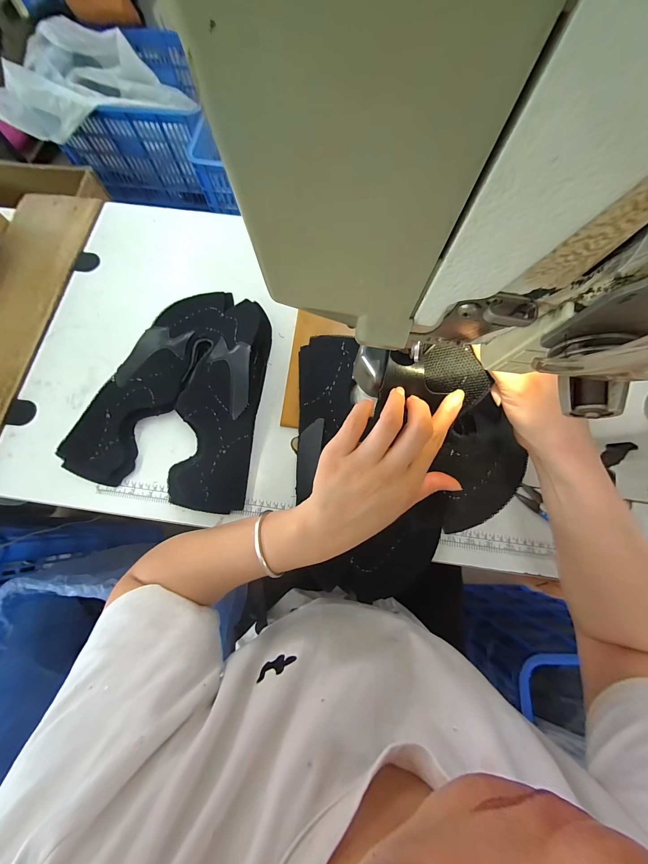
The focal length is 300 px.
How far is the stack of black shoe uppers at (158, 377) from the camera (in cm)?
44.4
